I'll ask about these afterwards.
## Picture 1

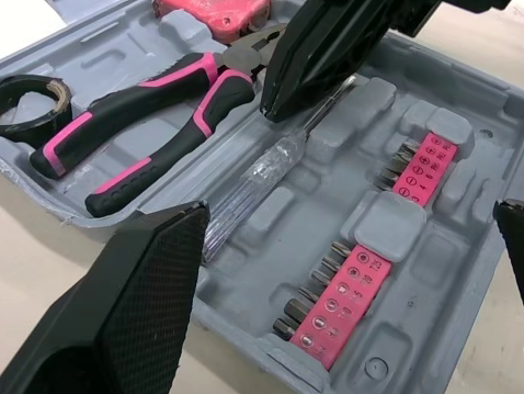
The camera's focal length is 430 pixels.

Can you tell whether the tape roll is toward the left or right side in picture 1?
left

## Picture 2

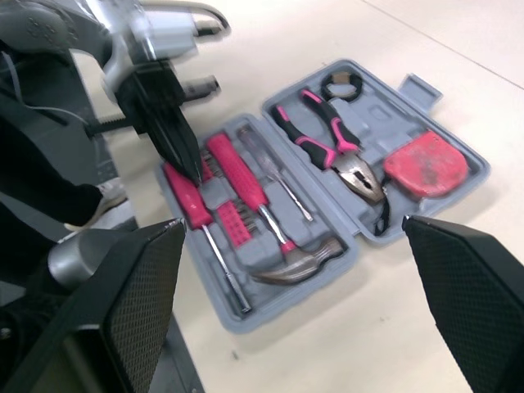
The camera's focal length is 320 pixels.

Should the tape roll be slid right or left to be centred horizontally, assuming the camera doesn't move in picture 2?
left

